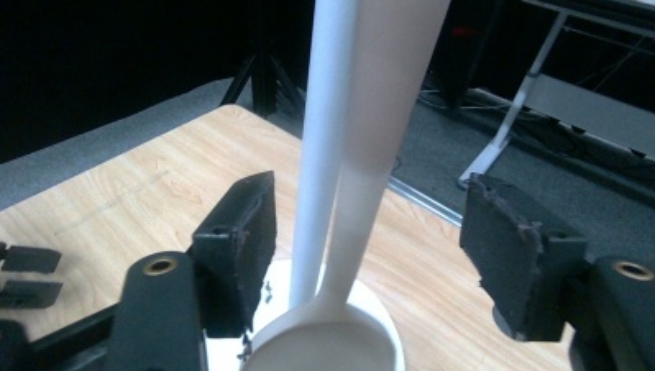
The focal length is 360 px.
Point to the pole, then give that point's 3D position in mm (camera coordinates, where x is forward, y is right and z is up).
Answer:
(324, 151), at (155, -1, 15)

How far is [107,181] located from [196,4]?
1.204 metres

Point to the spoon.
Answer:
(381,86)

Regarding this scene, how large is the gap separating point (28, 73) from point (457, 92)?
68.00 inches

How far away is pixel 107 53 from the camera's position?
1277mm

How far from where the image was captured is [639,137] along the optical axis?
1.320 metres

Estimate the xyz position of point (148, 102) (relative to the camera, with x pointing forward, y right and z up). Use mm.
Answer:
(1498, -747, 347)

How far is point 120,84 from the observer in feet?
4.504

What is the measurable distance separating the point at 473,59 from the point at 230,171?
1432mm

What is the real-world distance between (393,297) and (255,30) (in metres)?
1.411

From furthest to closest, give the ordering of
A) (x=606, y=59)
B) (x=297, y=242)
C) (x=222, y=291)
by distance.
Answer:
(x=606, y=59) > (x=297, y=242) > (x=222, y=291)

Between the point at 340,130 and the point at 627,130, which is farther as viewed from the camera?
the point at 627,130

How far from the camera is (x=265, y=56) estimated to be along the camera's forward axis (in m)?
1.594

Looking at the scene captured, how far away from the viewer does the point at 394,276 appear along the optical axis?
418mm

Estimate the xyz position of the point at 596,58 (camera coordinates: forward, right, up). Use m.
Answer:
(1.451, 1.123, 0.531)

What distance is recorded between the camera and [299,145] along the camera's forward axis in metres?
0.585

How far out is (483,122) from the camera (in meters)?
1.927

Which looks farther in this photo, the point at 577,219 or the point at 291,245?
the point at 577,219

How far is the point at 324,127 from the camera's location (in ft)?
0.486
